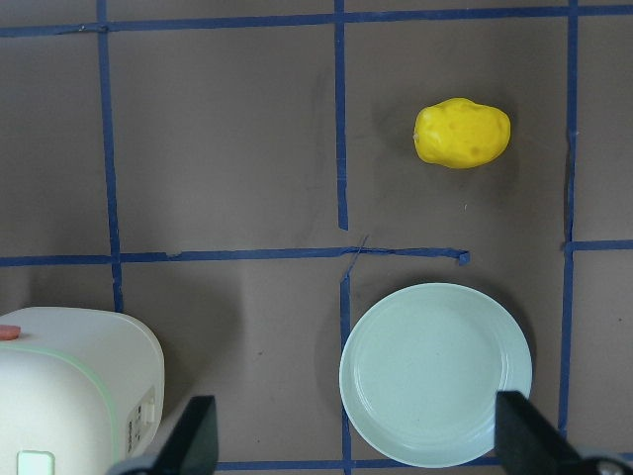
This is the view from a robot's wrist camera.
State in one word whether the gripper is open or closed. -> Open
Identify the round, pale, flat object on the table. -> A plate
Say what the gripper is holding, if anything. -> Nothing
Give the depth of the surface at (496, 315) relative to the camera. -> 47 centimeters
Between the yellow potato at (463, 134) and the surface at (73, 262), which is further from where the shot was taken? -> The surface at (73, 262)
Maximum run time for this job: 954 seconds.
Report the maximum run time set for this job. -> 954 seconds
